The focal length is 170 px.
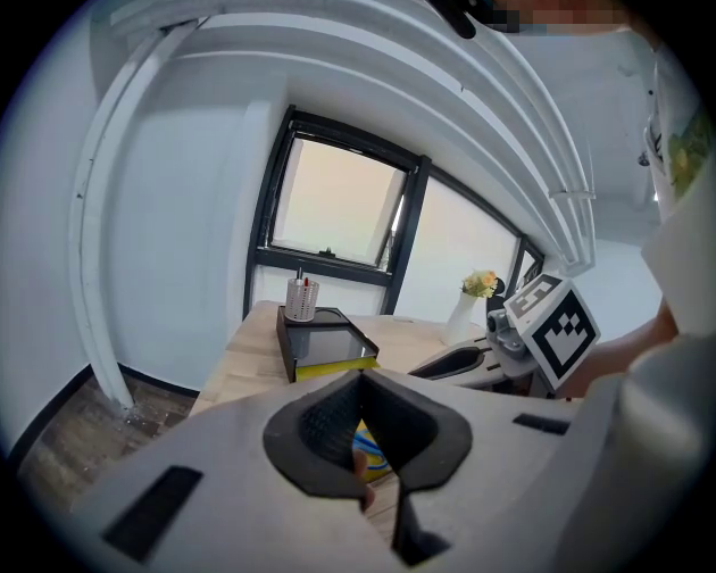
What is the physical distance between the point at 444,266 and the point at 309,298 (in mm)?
1245

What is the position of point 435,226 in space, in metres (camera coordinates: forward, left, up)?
(1.211, -0.596, 0.458)

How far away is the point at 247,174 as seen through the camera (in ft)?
1.839

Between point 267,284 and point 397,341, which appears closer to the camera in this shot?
point 397,341

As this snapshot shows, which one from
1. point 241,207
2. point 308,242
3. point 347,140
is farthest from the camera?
point 308,242

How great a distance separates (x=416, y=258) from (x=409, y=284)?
201mm

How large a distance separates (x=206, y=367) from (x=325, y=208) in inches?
46.54

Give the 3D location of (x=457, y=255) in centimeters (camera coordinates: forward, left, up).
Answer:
(134.6, -85.4, 27.0)

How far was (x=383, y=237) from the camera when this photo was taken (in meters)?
1.257

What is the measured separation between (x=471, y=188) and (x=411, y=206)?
2.211 feet

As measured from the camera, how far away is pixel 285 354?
35.3cm

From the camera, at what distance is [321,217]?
43.22 inches

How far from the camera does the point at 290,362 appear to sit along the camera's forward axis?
1.035 feet

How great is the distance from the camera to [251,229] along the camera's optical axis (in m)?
0.805

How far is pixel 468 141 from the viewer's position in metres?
0.784

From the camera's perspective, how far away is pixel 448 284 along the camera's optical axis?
138.7 centimetres

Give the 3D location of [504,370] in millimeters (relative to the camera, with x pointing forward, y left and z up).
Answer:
(113, -126, -72)

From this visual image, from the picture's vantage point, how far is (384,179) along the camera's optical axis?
109.3 centimetres

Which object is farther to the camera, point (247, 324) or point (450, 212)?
point (450, 212)

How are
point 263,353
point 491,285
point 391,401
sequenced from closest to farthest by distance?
1. point 391,401
2. point 263,353
3. point 491,285

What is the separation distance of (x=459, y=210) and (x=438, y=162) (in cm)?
45.5

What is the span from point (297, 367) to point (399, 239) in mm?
1017
